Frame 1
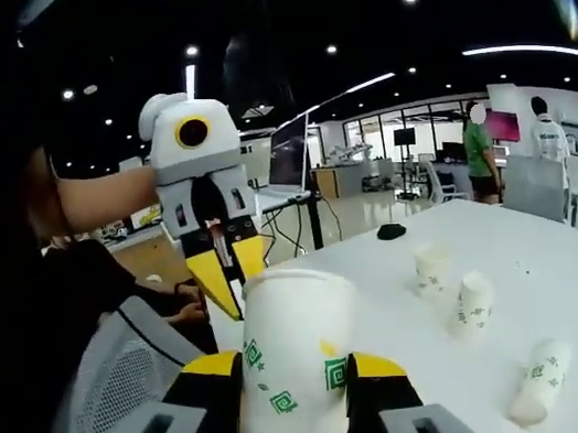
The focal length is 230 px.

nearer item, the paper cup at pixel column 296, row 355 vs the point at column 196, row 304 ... the paper cup at pixel column 296, row 355
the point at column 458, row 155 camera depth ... 136.9 inches
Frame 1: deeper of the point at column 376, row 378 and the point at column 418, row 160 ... the point at column 418, row 160
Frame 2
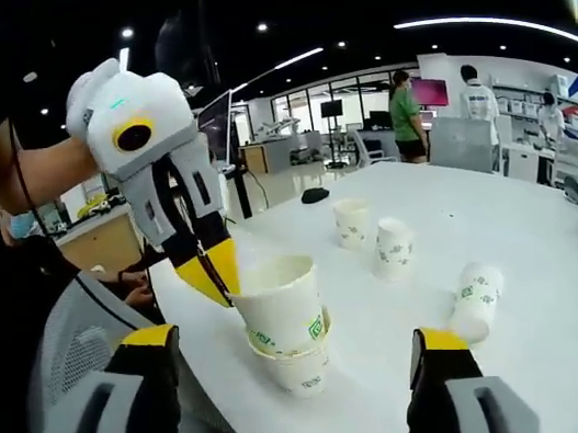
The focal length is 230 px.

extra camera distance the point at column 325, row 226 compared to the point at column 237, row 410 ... 15.0 inches
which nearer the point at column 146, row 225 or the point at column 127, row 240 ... the point at column 146, row 225
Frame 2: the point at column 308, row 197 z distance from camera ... 28.9 inches
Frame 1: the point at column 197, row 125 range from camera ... 6.3 inches
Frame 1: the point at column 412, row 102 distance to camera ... 181.5 inches
